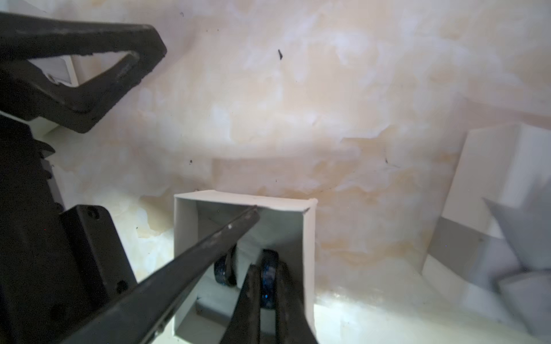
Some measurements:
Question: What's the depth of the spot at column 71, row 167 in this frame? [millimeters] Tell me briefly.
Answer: The depth of the spot at column 71, row 167 is 165 millimeters.

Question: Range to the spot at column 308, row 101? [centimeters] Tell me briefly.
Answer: The depth of the spot at column 308, row 101 is 11.8 centimeters.

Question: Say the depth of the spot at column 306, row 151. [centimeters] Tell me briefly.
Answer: The range from the camera to the spot at column 306, row 151 is 11.9 centimeters.

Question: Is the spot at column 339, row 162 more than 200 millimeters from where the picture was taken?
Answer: No

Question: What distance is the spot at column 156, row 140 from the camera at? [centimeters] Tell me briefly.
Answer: The spot at column 156, row 140 lies at roughly 14.4 centimeters from the camera.

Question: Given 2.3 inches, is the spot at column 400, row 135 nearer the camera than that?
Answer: No

